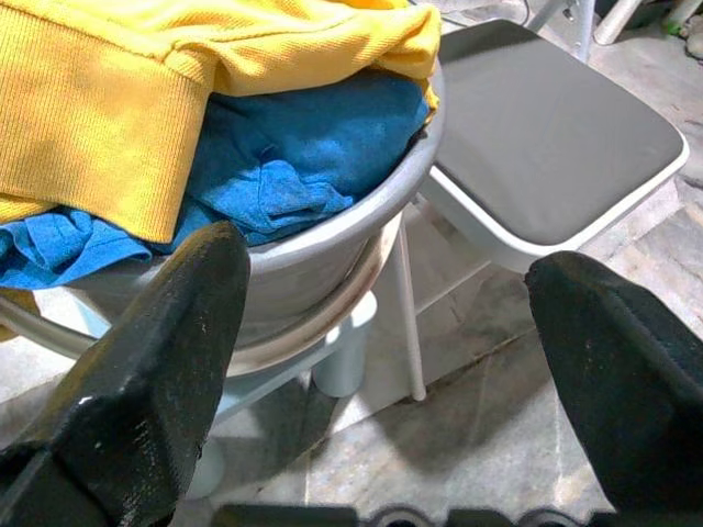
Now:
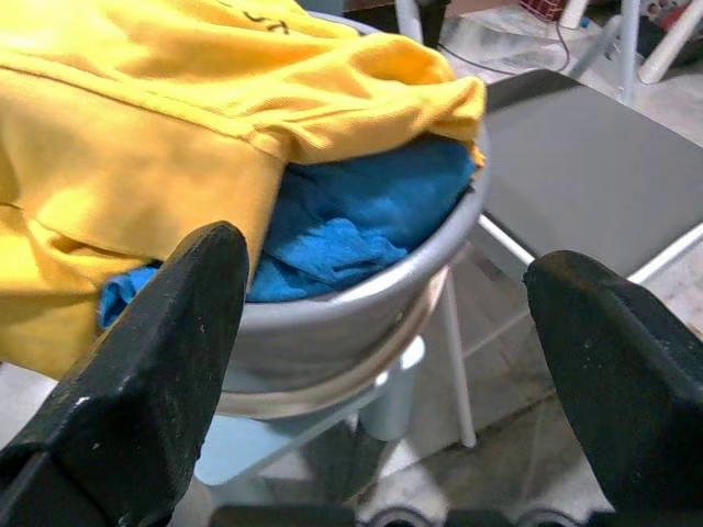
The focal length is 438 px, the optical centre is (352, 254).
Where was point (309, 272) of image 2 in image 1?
[241, 220]
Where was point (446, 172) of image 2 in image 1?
[397, 114]
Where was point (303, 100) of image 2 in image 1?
[230, 16]
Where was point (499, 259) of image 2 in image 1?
[452, 215]
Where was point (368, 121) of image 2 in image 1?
[308, 46]
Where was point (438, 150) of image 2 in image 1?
[388, 88]
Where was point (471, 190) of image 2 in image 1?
[424, 135]
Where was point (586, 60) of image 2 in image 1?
[545, 13]
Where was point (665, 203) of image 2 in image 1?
[614, 162]
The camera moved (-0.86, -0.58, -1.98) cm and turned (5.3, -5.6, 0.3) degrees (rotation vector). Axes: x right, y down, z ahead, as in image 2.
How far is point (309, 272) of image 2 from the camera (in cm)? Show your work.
In image 1: (241, 220)
Lens distortion: small
Corrected for the turn = (241, 220) rotated by (-5.3, 5.6, -0.3) degrees = (286, 261)
Shift in x = 286 − 309 = -23 px
Pixels from centre = 286 − 352 = -66 px
Depth = (focal length × move right − pixels from centre × move ahead) / shift = (438 × (-0.86) − (-66) × (-1.98)) / (-23) = (-376.68 − 130.68) / (-23) = -507.36 / (-23) = 22.1 cm
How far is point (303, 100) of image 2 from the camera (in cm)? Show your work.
In image 1: (230, 16)
Lens distortion: small
Corrected for the turn = (230, 16) rotated by (-5.3, 5.6, -0.3) degrees = (278, 71)
Shift in y = 71 − 100 = -29 px
Pixels from centre = 71 − 254 = -183 px
Depth = (focal length × move down − pixels from centre × move ahead) / shift = (438 × (-0.58) − (-183) × (-1.98)) / (-29) = (-254.04 − 362.34) / (-29) = -616.38 / (-29) = 21.3 cm
